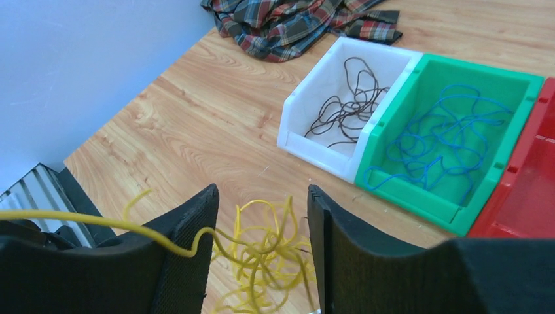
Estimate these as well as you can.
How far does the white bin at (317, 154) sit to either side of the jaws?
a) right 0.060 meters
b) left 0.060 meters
a
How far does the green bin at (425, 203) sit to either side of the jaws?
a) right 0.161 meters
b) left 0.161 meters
a
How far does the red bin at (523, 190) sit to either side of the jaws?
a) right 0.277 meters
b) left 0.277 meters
a
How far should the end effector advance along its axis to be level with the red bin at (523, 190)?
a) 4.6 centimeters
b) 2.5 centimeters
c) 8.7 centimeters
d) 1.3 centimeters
c
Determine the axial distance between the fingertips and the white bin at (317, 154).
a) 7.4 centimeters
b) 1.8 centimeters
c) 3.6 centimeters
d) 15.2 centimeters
d
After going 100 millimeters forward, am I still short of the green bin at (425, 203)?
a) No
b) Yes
a
